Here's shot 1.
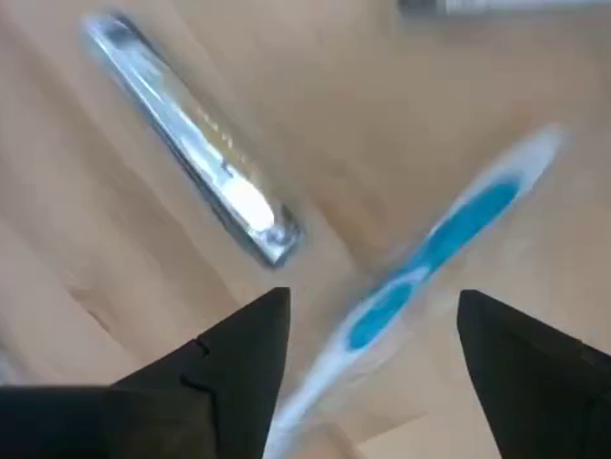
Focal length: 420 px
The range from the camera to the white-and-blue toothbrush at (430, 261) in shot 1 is 5.0 inches.
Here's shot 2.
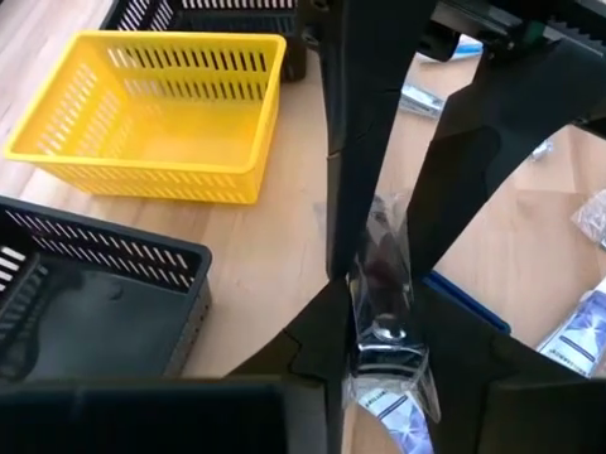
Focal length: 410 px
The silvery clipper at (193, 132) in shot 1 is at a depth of 4.7 inches.
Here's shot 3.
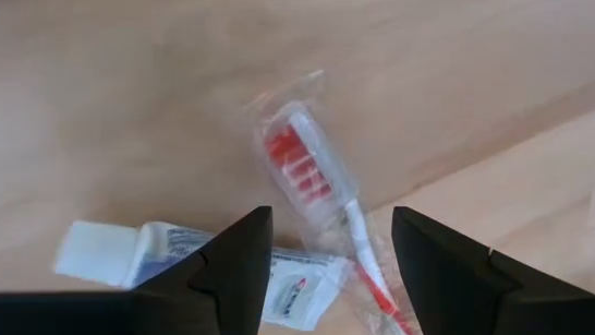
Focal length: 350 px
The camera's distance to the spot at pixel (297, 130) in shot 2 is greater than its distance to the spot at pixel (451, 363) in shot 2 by 9.4 inches.
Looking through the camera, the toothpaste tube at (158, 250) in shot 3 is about 3.9 inches away.
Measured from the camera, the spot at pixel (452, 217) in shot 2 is 4.0 inches away.
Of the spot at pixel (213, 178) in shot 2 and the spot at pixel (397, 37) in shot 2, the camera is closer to the spot at pixel (397, 37) in shot 2.
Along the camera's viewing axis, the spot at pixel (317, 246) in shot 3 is 5.3 inches out.
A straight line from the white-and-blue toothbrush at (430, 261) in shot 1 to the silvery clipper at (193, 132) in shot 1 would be 3.1 inches long.
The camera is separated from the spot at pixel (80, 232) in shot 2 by 9.3 inches.
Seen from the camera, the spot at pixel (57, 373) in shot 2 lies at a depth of 9.4 inches.
